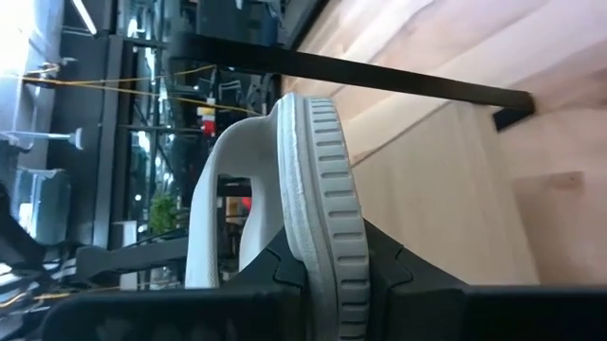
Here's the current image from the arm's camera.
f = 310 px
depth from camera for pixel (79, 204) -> 408 centimetres
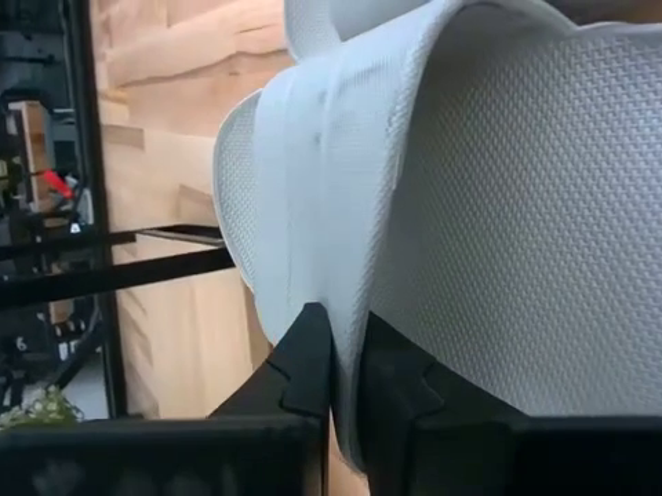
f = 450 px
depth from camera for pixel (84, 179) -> 64 centimetres
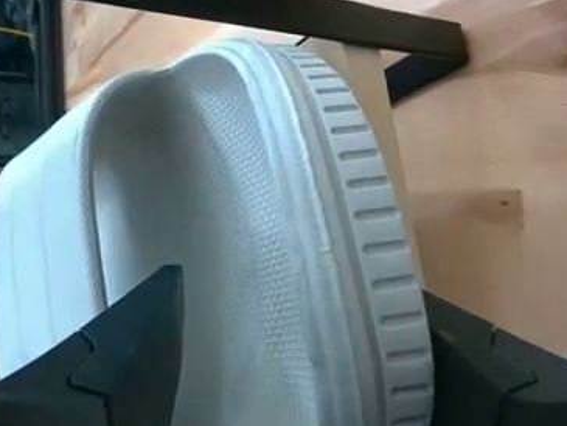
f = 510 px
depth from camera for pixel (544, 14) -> 12 centimetres
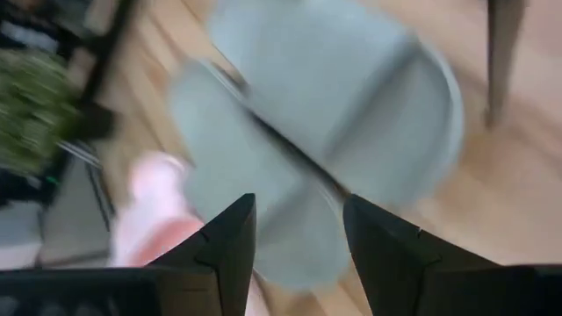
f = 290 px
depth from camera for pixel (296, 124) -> 17 centimetres
